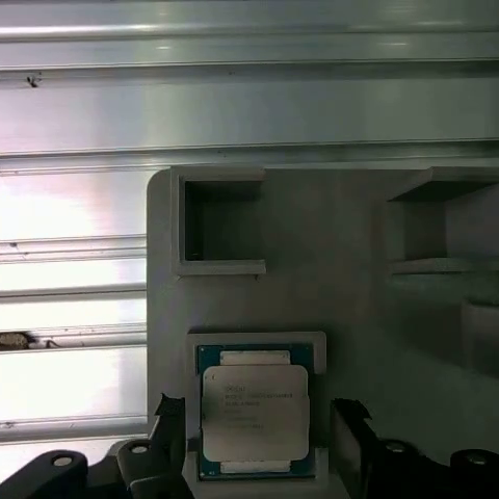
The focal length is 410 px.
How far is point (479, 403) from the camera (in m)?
0.184
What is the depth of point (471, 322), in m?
0.181
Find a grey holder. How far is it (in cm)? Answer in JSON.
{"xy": [453, 218], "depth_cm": 17.9}
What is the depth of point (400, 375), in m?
0.183
